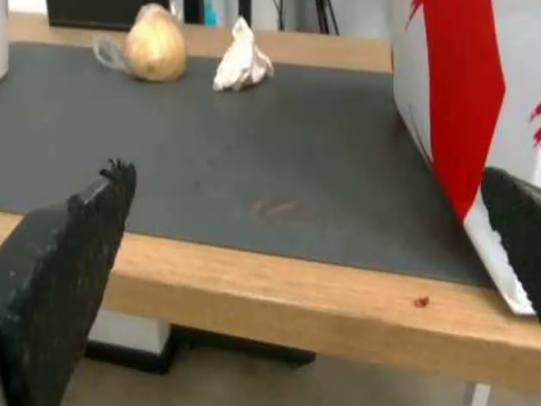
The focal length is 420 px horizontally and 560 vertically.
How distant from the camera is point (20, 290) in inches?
2.98

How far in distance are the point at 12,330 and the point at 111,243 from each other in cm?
3.9

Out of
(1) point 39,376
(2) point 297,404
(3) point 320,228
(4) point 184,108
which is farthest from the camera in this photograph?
(2) point 297,404

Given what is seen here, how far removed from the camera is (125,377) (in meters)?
1.290

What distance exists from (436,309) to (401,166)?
0.467ft

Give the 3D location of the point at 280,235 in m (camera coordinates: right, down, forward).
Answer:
(0.007, 0.016, 0.288)

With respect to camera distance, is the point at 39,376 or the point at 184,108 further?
the point at 184,108

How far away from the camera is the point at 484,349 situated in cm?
23.9

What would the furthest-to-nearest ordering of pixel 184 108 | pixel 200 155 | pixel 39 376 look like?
pixel 184 108 → pixel 200 155 → pixel 39 376

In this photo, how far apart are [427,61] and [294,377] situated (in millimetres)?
1145

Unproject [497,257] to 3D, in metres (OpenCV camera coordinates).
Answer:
(0.127, 0.023, 0.231)

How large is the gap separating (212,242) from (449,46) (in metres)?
0.175

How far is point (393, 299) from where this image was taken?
0.834 feet

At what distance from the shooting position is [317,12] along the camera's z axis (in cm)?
285.9

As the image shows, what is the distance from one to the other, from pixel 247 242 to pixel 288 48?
19.25 inches

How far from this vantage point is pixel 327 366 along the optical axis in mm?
1337

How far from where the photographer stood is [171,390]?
1.258m

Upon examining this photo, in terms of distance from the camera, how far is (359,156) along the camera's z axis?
0.382m

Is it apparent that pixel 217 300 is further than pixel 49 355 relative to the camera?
Yes

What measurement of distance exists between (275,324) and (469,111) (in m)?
0.148

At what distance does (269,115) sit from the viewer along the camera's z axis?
1.489 ft

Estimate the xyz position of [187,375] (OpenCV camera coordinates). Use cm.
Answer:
(-25.5, 39.5, 130.2)

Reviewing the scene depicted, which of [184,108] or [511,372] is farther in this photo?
[184,108]
